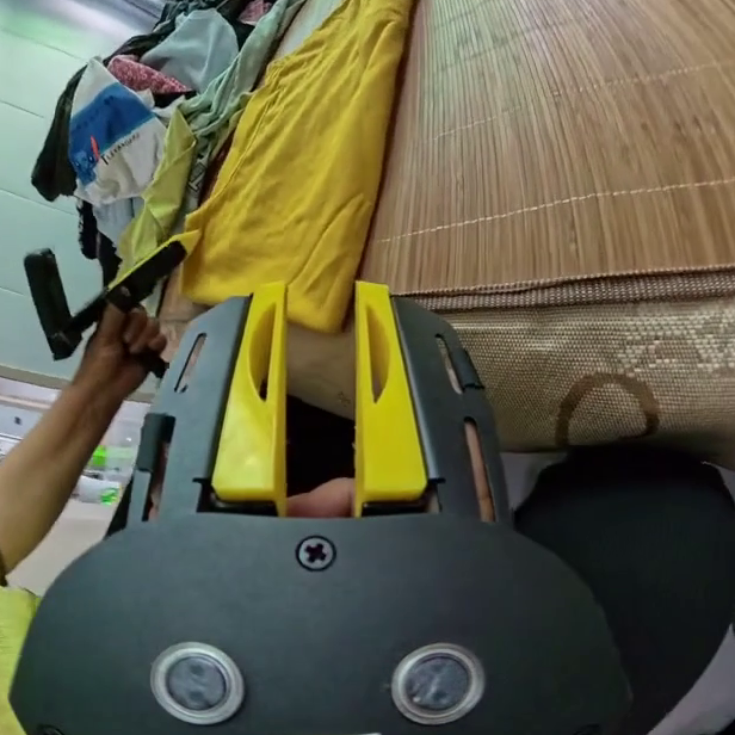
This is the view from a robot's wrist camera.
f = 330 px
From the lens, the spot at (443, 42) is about 7.8 in away.
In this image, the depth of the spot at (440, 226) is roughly 7.4 in.
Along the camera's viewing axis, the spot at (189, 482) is 2.4 in out.
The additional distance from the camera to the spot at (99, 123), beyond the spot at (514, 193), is 12.7 in.
